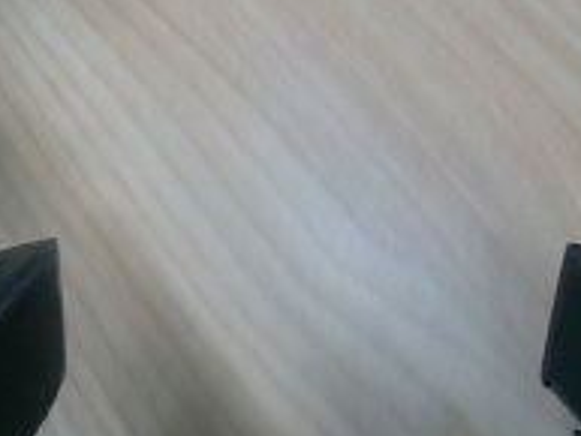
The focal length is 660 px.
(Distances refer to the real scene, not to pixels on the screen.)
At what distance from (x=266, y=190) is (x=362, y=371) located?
0.153 ft

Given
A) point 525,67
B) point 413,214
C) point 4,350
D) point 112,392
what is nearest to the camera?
point 4,350

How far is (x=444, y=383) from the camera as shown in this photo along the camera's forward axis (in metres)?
0.129

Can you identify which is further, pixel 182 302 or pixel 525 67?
pixel 525 67

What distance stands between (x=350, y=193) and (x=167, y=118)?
0.161 feet

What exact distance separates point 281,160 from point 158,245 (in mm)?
35

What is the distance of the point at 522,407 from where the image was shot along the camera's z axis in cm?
12.6

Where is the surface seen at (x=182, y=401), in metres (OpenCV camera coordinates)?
(-0.021, 0.036, 0.126)

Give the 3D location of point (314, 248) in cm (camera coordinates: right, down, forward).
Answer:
(0.5, 0.7, 14.3)

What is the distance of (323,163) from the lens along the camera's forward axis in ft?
0.507

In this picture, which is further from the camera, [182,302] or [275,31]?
[275,31]

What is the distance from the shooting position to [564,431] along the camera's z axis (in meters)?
0.124

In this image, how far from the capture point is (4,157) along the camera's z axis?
6.10 inches

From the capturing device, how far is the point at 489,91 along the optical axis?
16.6 cm

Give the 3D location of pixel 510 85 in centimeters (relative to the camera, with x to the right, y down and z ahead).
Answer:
(5.3, -3.2, 16.7)

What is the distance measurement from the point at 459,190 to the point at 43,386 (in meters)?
0.102

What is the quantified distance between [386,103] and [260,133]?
0.032m

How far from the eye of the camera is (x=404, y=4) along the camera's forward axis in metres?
0.181

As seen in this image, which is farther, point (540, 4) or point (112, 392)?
point (540, 4)

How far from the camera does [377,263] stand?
0.465ft

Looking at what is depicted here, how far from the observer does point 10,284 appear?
0.077 metres

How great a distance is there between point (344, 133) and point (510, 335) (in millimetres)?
59

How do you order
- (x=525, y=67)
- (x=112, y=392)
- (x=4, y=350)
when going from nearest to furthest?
(x=4, y=350), (x=112, y=392), (x=525, y=67)
